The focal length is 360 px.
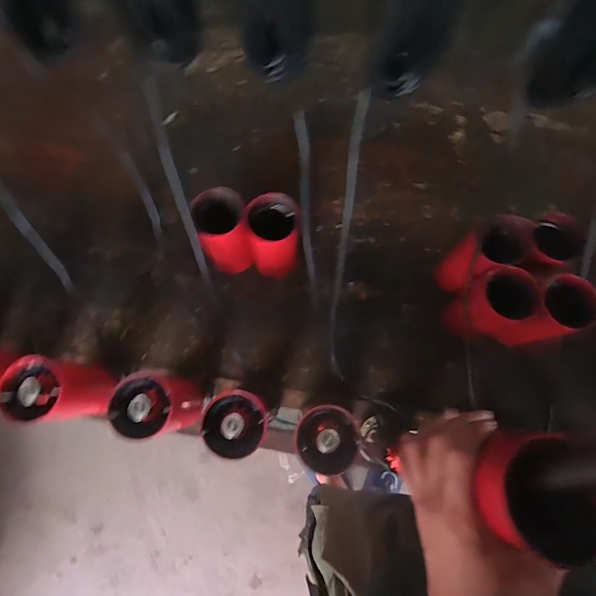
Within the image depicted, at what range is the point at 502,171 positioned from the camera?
0.781m

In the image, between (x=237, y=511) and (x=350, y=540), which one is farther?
(x=237, y=511)

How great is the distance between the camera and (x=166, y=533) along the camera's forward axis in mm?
1284

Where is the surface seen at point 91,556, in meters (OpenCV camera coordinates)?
(-0.733, 0.917, 1.264)

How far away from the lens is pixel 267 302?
643 millimetres

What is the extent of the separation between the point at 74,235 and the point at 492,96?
86.9 centimetres

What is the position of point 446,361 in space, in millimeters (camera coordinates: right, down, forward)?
(252, 107, 602)

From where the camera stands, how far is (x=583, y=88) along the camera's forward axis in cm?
32.7

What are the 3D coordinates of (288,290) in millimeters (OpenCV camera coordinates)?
(-16, -13, 646)

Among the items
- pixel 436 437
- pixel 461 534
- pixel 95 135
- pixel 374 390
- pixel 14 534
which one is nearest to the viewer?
pixel 461 534

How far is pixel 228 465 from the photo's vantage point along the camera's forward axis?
127.5 centimetres

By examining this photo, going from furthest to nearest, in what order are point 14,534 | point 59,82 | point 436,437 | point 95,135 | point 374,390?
1. point 14,534
2. point 95,135
3. point 59,82
4. point 374,390
5. point 436,437

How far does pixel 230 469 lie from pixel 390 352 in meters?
0.924

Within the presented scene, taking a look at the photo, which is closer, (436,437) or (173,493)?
(436,437)

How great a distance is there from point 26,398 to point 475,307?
60.3 centimetres

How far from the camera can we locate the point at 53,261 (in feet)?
1.691

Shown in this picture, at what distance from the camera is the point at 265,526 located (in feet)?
4.097

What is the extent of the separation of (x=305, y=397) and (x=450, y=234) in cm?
41.5

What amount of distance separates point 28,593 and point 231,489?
0.747 meters

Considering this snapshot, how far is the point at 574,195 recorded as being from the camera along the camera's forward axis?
0.735 metres

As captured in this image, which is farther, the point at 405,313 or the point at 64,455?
the point at 64,455

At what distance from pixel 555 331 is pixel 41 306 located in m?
0.803

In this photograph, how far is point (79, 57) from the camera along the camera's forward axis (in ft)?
2.341
